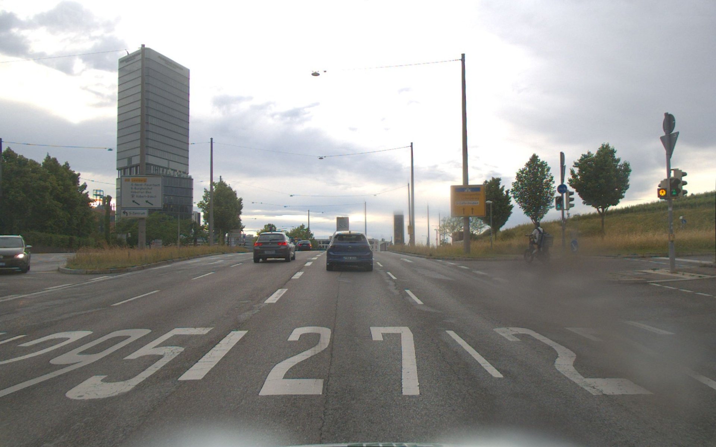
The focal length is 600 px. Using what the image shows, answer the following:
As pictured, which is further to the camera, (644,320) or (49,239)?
(49,239)

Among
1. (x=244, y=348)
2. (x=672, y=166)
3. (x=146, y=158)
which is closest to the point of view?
(x=244, y=348)

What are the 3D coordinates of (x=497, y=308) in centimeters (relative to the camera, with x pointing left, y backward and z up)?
(-263, -1188, -167)

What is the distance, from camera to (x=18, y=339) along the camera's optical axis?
8973 mm

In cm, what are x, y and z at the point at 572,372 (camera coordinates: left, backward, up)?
(-224, -646, -156)

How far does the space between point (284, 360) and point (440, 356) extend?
1.88 metres

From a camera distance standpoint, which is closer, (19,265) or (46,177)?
(19,265)

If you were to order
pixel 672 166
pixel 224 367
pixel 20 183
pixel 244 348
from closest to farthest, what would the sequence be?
pixel 224 367 → pixel 244 348 → pixel 672 166 → pixel 20 183

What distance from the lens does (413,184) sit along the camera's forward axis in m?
66.4

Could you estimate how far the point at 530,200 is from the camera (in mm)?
49619

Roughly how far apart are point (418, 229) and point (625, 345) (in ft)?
190

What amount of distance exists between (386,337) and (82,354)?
4.01 m

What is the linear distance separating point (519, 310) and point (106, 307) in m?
8.38

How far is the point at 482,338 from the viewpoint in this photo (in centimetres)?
858

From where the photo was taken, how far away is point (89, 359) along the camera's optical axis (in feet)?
24.3

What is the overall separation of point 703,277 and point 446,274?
782 centimetres

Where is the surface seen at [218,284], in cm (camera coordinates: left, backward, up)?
(418, -1729, -177)

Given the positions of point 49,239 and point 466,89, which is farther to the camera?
point 49,239

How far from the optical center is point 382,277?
19550 millimetres

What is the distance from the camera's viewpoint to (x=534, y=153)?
49.8 m

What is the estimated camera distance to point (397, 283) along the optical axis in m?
17.2

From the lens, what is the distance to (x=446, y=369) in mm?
6573

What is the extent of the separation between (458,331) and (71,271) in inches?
725
